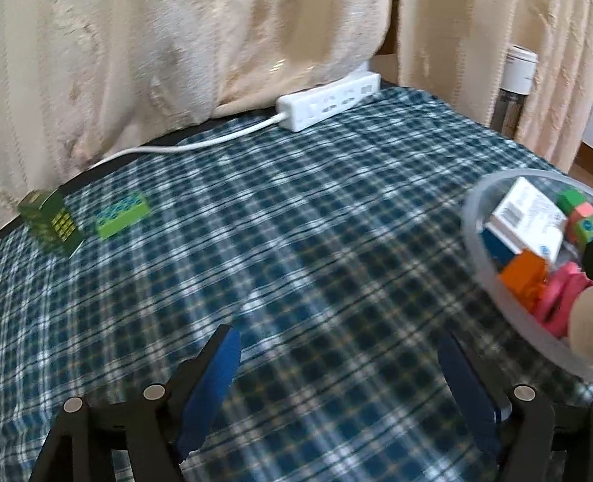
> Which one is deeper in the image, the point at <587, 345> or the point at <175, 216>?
Between the point at <175, 216> and the point at <587, 345>, the one lying at greater depth is the point at <175, 216>.
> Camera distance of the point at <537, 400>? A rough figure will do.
The point at <537, 400> is at a depth of 56 millimetres.
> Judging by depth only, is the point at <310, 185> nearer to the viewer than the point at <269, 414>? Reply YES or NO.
NO
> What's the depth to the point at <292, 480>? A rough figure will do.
The point at <292, 480> is at a depth of 124 millimetres.
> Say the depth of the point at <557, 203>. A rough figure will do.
The range from the camera to the point at <557, 203> is 211 millimetres.
